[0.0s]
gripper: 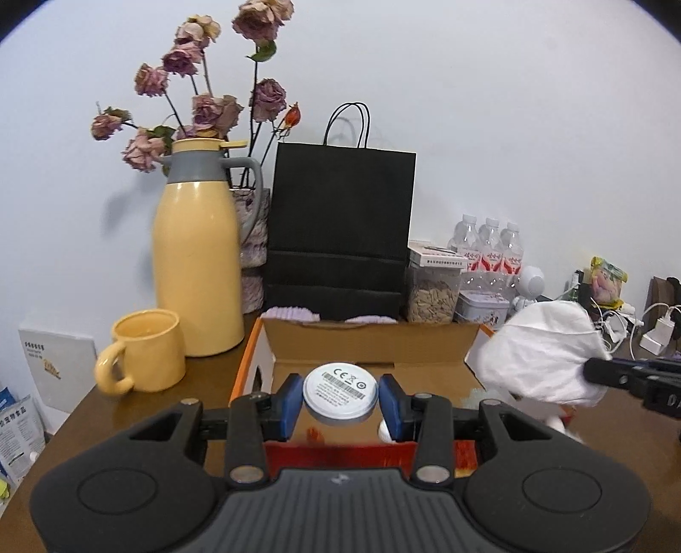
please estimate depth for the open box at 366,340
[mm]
436 mm
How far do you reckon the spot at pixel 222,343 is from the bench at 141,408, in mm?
165 mm
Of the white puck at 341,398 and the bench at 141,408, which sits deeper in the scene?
The bench
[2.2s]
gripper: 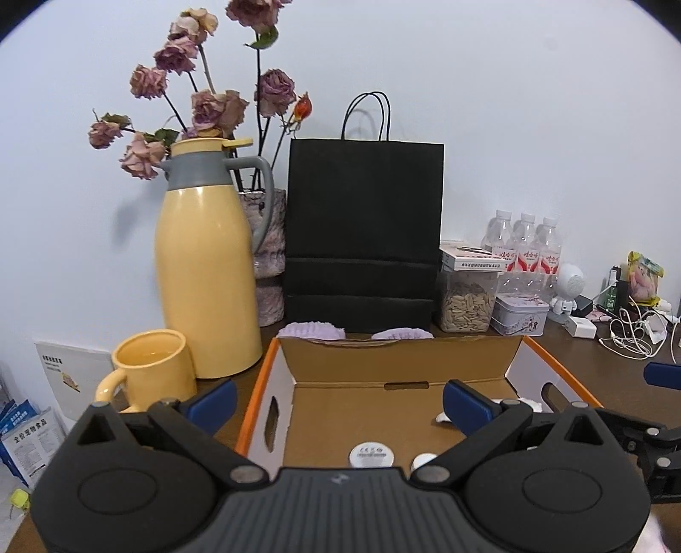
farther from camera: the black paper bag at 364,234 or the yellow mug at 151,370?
The black paper bag
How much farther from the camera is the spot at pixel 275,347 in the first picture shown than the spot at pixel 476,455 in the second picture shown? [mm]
359 mm
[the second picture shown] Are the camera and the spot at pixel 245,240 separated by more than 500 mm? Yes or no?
No
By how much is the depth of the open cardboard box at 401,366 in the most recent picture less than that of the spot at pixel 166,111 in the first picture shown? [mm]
147 mm
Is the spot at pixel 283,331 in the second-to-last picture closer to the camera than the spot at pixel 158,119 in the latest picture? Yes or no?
Yes
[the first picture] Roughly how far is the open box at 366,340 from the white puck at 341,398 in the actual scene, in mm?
302 mm
